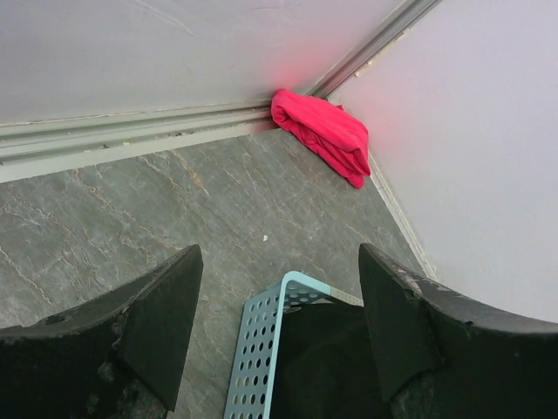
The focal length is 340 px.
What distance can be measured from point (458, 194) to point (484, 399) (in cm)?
62.2

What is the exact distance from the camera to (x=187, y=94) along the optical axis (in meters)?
0.48

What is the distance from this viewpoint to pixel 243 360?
1.086ft

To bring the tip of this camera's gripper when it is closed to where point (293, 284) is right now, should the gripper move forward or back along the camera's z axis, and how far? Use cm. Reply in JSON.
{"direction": "forward", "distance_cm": 19.7}

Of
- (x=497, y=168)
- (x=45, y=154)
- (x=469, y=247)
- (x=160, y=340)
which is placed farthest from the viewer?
(x=469, y=247)

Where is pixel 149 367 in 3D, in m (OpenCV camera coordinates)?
(-0.036, 0.042, 0.089)

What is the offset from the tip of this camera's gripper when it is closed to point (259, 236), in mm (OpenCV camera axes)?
(-30, 16, 293)

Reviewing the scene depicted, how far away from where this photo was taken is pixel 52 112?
36.2 cm

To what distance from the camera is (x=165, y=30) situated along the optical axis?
1.120 ft

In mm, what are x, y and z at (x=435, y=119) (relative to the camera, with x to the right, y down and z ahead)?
(272, -161, 608)

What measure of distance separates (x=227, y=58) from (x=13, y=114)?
249mm

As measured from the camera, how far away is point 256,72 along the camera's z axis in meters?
0.53

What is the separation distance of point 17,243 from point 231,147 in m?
0.27

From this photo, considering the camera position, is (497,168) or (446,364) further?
(497,168)

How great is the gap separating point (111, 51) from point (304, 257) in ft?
1.09

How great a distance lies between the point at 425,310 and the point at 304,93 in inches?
27.56

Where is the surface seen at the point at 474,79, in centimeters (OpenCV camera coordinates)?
(31.4, -21.3, 55.6)

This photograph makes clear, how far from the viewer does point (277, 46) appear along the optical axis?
1.610 ft

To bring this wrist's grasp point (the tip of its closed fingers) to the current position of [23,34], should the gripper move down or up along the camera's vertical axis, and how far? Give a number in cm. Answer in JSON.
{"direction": "up", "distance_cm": 15.7}

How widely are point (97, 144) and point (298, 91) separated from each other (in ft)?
1.42

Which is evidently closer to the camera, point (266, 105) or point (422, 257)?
point (266, 105)

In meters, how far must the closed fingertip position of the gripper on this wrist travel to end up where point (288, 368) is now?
0.18

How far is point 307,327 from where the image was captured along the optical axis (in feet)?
1.02

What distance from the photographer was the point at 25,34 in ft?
0.88

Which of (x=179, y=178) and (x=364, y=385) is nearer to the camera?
(x=364, y=385)

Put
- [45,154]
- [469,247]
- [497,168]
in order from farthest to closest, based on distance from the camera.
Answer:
[469,247] > [497,168] > [45,154]

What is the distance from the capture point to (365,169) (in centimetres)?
60.6
